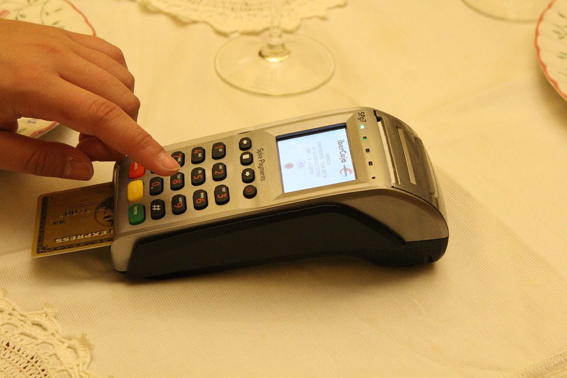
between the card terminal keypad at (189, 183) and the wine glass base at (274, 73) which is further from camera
the wine glass base
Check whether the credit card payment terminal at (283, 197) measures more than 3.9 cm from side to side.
yes
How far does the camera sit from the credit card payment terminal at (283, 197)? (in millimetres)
400 mm
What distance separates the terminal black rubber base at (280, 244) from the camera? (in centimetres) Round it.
41 cm
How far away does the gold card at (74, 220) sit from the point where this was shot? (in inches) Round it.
17 in
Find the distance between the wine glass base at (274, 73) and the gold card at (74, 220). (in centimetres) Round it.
19 cm
